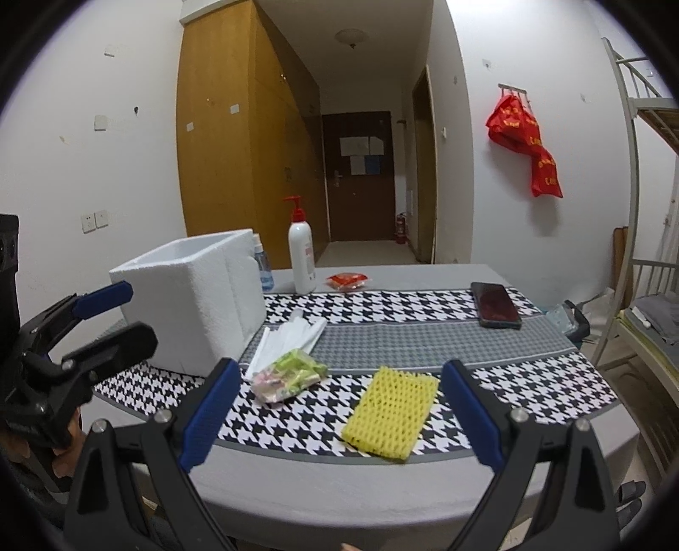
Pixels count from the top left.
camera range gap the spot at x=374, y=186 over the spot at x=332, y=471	3.517m
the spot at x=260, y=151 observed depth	1.490m
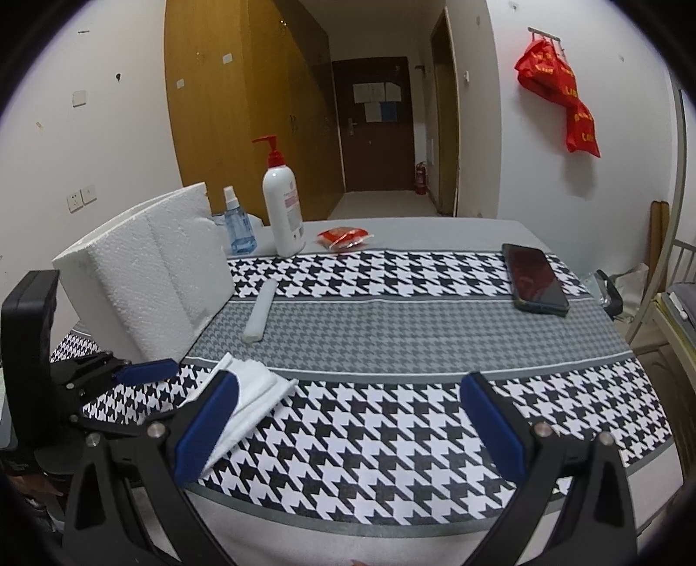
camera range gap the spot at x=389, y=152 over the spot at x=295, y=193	2.937m
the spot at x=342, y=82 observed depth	2.798m
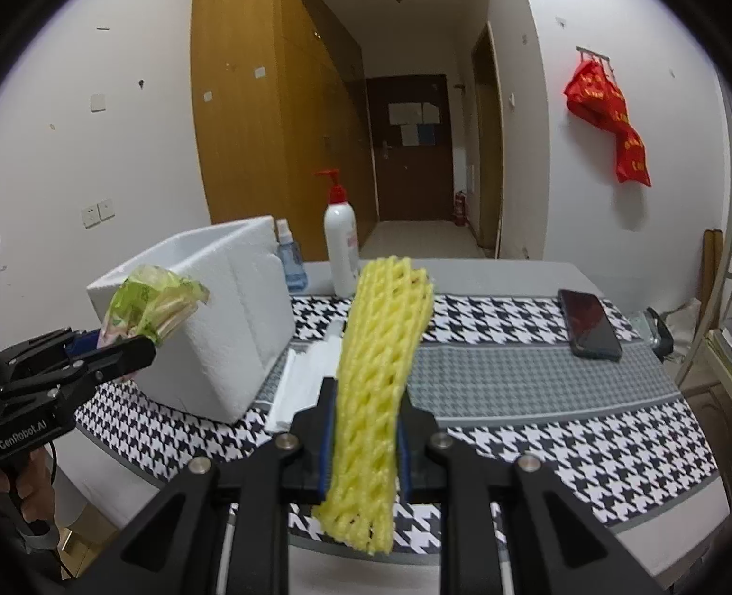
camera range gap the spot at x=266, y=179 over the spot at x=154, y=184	0.317m
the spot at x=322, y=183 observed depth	1.869m
